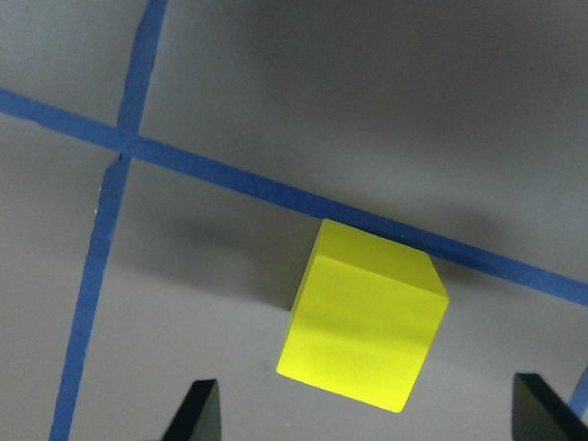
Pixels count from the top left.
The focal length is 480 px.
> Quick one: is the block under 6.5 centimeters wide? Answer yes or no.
yes
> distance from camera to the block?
around 16.6 centimeters
